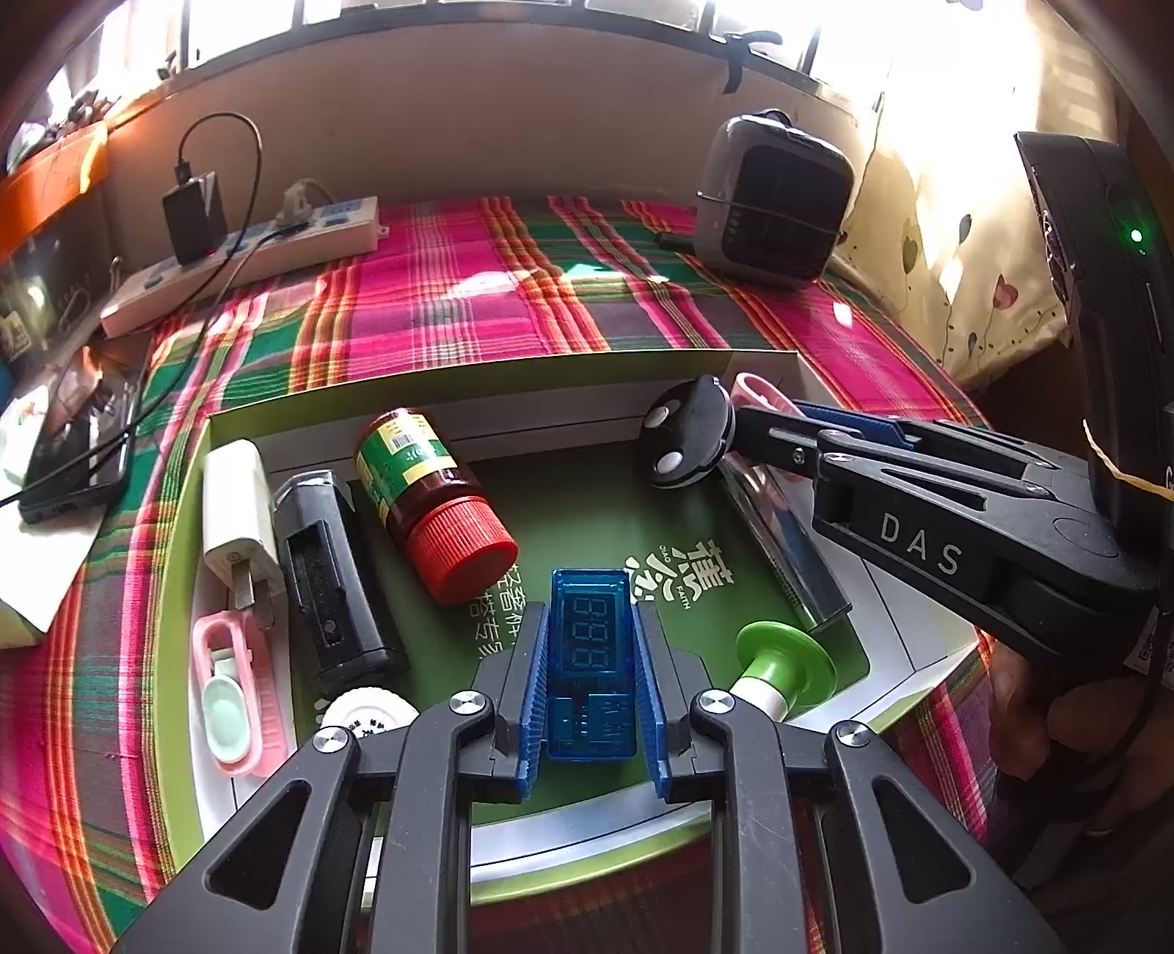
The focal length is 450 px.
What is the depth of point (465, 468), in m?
0.128
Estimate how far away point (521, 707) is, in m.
0.078
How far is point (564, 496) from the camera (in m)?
0.159
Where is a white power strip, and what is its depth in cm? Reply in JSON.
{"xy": [344, 230], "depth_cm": 24.4}
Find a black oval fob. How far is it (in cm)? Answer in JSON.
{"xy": [687, 432], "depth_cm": 15.5}
